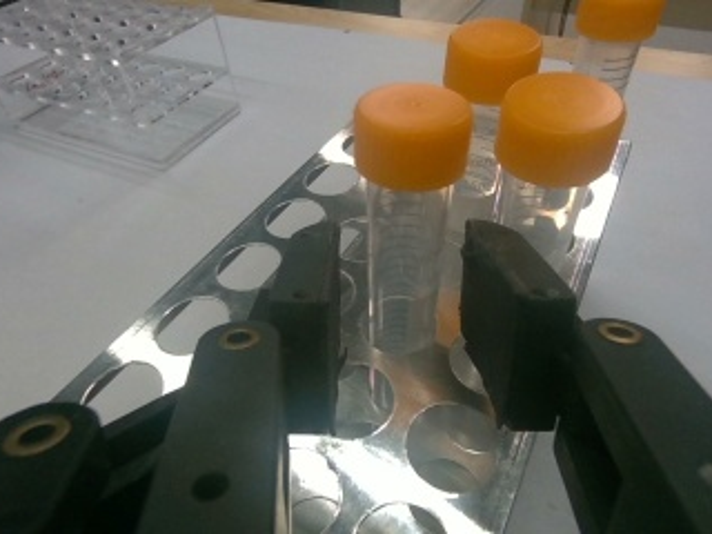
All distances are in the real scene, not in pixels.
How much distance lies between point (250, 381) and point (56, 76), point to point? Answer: Straight line: 0.351m.
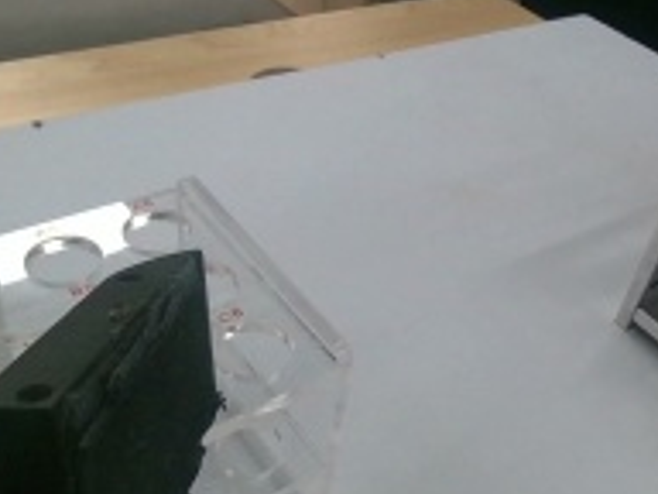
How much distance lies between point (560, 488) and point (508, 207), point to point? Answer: Straight line: 0.154m.
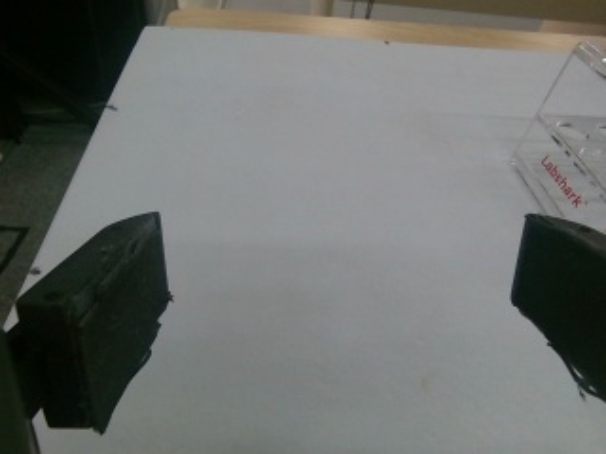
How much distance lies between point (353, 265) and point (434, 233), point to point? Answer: Straight line: 0.049m.
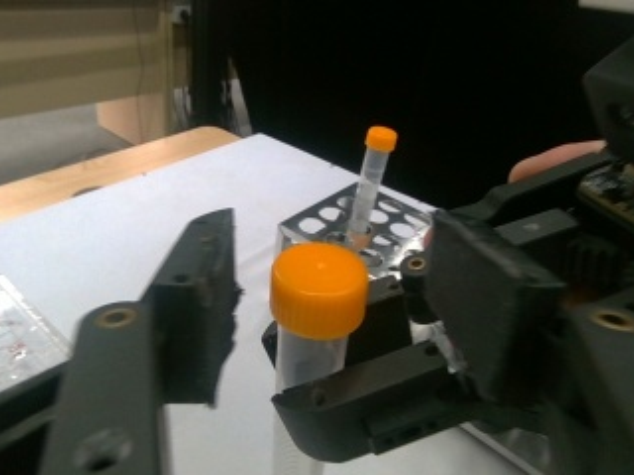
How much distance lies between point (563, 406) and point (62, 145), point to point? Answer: Straight line: 2.302m.
